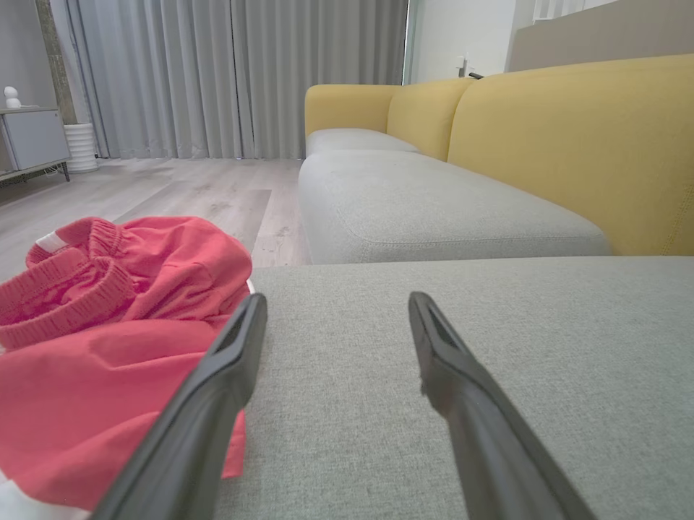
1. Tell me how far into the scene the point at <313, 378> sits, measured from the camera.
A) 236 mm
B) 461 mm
A
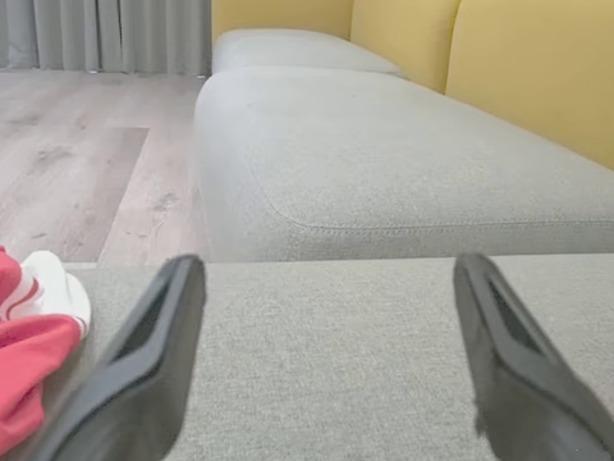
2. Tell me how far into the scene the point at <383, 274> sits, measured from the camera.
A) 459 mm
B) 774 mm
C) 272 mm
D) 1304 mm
A
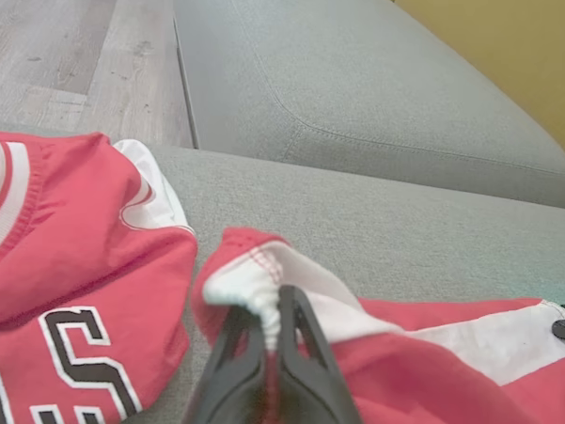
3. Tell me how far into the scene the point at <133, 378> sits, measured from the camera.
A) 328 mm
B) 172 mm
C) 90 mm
B
